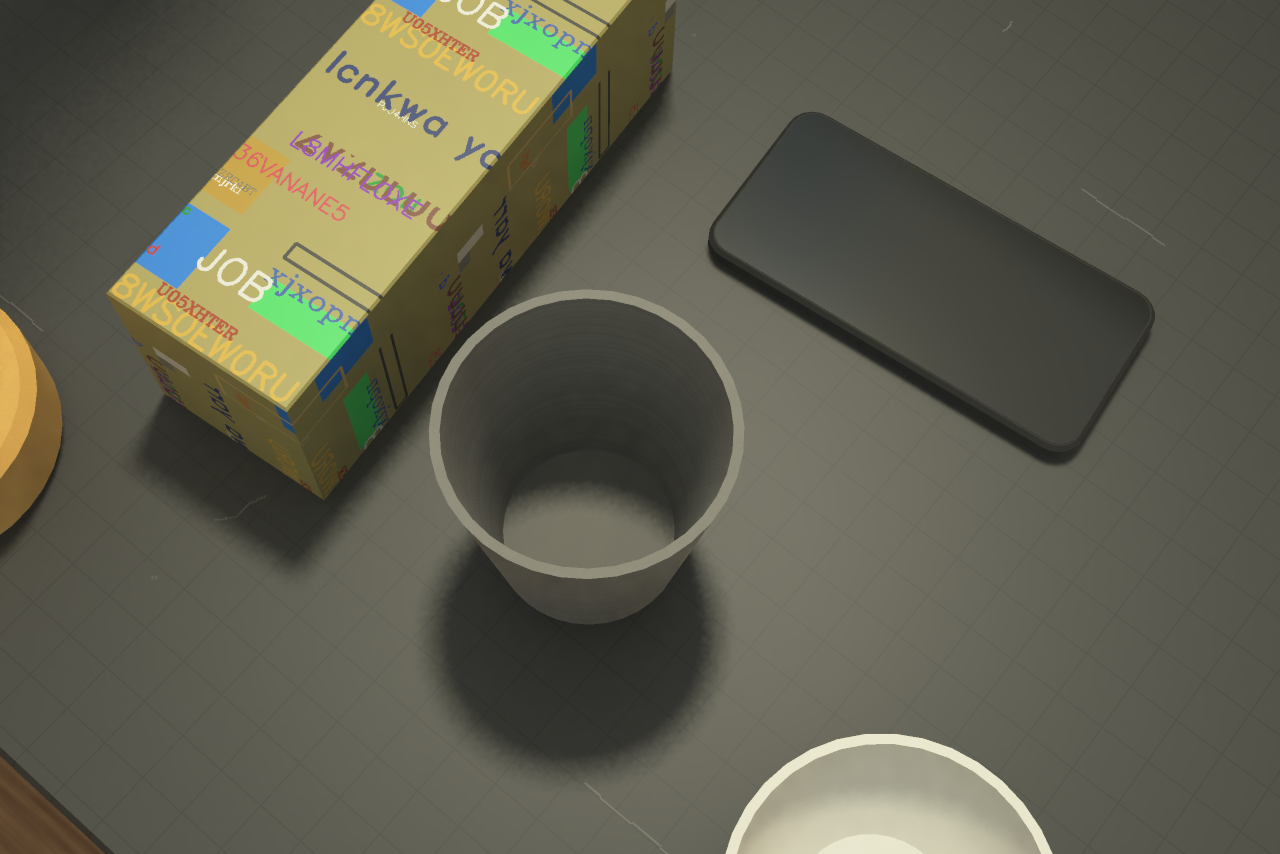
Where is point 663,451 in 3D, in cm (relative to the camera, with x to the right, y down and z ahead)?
(0.7, 0.8, 53.0)

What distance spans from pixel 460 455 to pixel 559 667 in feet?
0.271

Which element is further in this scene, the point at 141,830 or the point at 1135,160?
the point at 1135,160

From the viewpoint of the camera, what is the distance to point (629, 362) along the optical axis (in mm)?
504

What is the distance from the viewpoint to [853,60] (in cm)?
61.9

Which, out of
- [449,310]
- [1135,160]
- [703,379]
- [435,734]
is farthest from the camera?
[1135,160]

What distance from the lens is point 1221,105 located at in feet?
2.016

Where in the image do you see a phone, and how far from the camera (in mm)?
[933, 282], 573 mm

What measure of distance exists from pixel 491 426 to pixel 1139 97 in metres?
0.281

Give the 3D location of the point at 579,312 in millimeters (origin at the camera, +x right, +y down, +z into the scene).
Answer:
(-18, -33, 486)

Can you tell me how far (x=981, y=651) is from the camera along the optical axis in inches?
20.85

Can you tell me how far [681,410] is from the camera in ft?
1.656

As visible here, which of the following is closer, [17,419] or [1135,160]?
[17,419]

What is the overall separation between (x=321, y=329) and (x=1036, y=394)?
9.31 inches

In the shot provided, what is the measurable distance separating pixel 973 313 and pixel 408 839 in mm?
254

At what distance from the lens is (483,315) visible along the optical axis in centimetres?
57.4

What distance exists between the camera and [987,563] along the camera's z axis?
1.776ft

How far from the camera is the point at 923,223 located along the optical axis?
0.582m
